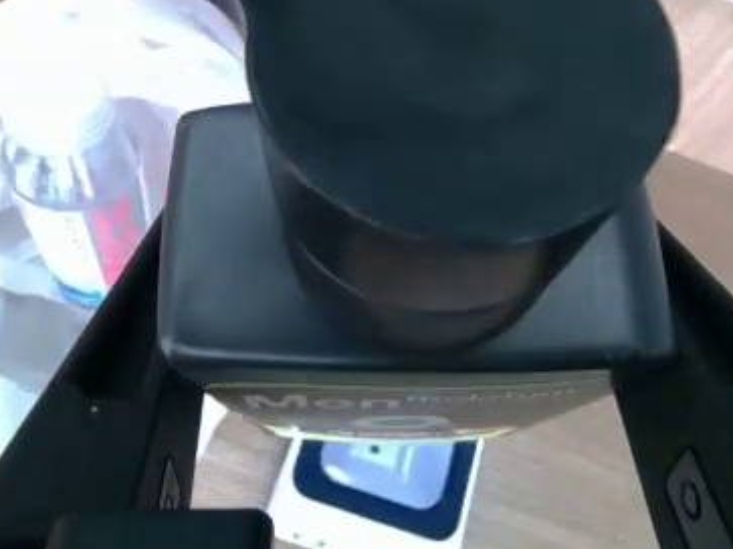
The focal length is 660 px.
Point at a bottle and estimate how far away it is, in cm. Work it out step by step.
Position in the image: (71, 166)
Edges: (16, 204), (137, 159)
Apparent size = √((137 - 16)² + (204 - 159)²) = 129 px
Actual size ≈ 5.1 cm
Distance from the camera = focal length · actual size / apparent size = 660 · 5.1 / 129 = 26.1 cm
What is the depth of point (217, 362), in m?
0.071
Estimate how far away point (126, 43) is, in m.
0.324
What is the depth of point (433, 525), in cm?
31.0
